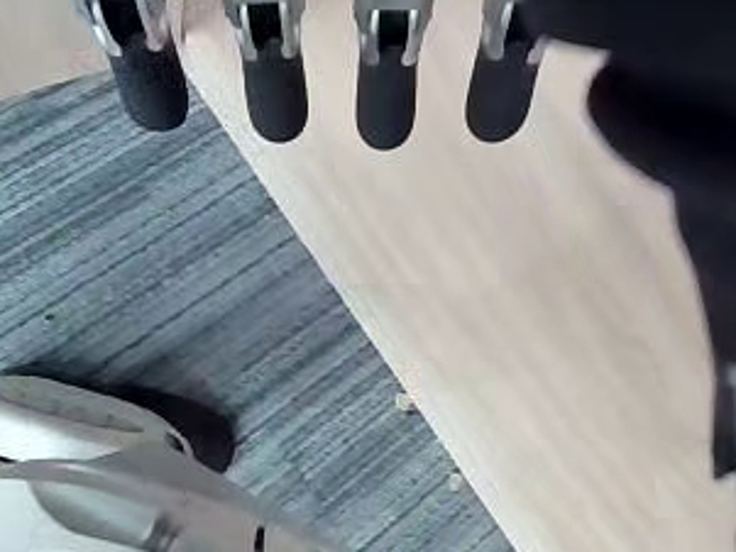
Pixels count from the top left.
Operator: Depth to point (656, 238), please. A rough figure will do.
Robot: approximately 26 inches
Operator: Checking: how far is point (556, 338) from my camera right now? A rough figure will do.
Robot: approximately 25 inches
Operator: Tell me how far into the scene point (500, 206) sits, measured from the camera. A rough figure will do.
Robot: approximately 25 inches
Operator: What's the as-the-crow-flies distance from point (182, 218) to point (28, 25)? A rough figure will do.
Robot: approximately 8 inches
